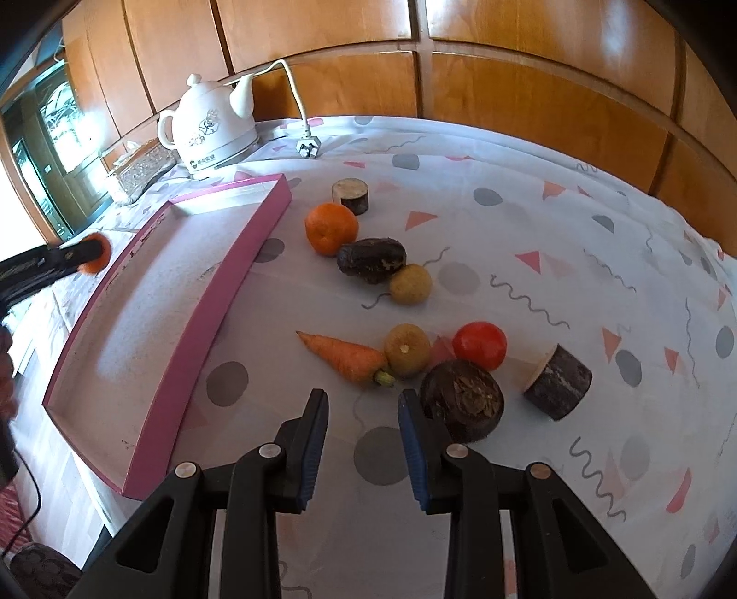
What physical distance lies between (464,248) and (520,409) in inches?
5.22

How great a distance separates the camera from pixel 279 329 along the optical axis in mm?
181

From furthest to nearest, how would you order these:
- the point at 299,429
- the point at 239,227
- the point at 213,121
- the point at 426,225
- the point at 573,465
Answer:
the point at 213,121
the point at 239,227
the point at 426,225
the point at 573,465
the point at 299,429

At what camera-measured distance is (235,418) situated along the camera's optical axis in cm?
14.7

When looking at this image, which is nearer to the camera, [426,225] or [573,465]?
[573,465]

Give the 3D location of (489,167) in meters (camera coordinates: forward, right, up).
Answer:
(0.244, 0.134, 0.162)

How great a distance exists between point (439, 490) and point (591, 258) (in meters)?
0.26

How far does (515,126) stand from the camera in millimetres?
287

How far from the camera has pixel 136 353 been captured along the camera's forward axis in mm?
179

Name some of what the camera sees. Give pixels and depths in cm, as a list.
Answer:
- carrot [343, 357]: 14.8 cm
- dark round fruit [463, 403]: 12.2 cm

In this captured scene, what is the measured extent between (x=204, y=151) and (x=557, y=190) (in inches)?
19.88

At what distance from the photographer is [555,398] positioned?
0.11 meters

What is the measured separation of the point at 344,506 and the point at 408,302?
0.408 ft

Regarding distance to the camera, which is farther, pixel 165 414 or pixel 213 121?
pixel 213 121

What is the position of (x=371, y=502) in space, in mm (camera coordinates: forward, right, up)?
(117, 4, -87)

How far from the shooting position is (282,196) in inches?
9.91

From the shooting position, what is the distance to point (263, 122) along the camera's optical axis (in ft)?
1.43

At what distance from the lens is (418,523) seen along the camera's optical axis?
0.11m
